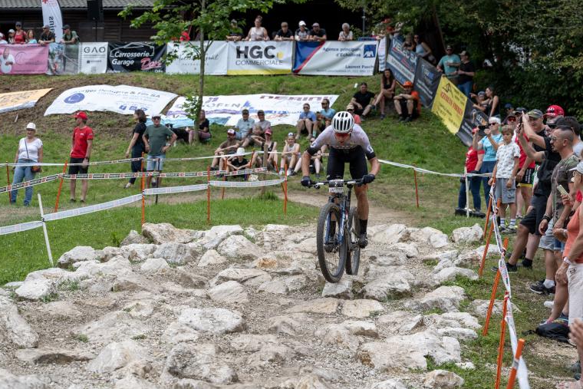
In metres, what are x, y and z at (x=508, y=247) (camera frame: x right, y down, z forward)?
(3.28, 0.80, 11.67)

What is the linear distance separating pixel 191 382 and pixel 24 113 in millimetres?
22096

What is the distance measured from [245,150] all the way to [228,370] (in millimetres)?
13965

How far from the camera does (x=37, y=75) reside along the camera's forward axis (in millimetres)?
28482

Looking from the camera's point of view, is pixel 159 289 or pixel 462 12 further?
pixel 462 12

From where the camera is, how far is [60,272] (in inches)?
375

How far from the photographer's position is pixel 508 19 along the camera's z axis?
22.1m

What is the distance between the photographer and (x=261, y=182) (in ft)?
49.0

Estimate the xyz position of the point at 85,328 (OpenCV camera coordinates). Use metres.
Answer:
(-1.92, 1.25, 7.19)

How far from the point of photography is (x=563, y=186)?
315 inches

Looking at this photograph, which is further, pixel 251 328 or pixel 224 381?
pixel 251 328

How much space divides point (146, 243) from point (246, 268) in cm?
212

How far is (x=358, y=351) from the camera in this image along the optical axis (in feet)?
22.7

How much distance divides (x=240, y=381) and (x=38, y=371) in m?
1.59

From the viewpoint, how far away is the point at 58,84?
1076 inches

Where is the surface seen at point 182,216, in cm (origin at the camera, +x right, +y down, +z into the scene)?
(-194, 39, 1366)

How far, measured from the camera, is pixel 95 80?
88.5ft

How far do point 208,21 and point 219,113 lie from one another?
359cm

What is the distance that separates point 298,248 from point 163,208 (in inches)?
166

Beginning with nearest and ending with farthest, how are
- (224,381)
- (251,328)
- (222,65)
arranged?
(224,381) < (251,328) < (222,65)

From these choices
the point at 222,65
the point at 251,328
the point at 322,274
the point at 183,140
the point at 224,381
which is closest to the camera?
the point at 224,381

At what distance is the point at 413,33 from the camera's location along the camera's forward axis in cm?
2530
